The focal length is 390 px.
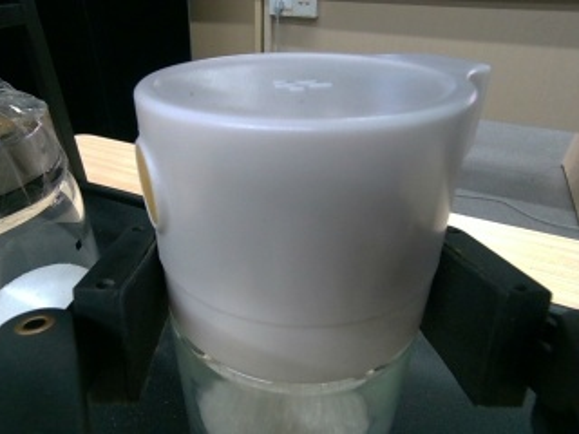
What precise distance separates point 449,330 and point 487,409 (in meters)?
0.102

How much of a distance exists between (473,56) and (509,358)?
1382 millimetres

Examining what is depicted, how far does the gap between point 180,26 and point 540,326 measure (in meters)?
1.245

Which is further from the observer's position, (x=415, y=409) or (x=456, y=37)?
(x=456, y=37)

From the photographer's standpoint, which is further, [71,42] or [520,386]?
[71,42]

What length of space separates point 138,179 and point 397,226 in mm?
320

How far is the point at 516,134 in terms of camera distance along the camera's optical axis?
213.2 cm

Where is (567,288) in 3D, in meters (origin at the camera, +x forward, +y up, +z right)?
(0.241, -0.041, 0.159)

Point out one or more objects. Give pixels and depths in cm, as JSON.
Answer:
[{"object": "white cap", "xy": [295, 208], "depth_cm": 4.6}]

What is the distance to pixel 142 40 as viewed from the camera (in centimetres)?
100.7

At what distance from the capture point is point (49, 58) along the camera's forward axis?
233mm

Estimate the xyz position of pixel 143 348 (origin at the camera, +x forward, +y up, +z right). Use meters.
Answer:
(0.073, -0.025, -0.028)

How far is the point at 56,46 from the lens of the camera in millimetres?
823

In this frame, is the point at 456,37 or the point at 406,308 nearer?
the point at 406,308

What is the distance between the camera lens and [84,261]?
0.455ft

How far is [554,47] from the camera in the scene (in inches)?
45.91

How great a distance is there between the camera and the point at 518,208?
1555 millimetres

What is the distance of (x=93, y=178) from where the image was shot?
0.327 m
